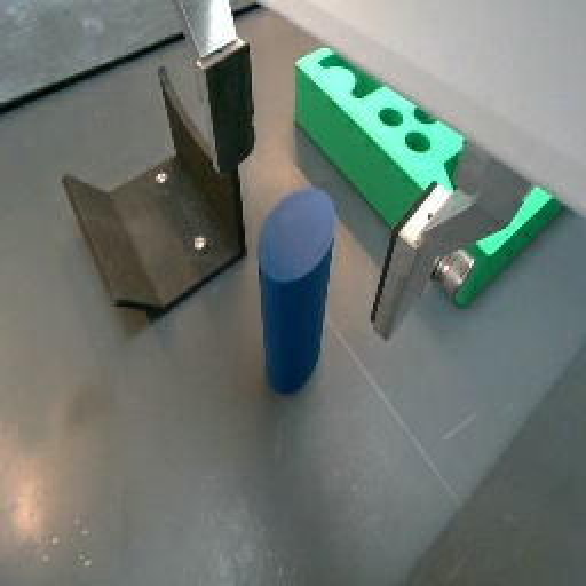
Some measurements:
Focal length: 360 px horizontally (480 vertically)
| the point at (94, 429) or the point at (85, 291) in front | point at (94, 429) |
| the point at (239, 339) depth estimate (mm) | 272 |
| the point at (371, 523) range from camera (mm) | 216 |
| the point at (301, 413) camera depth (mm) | 247 |
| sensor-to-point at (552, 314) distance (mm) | 281 |
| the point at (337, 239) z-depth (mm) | 316 |
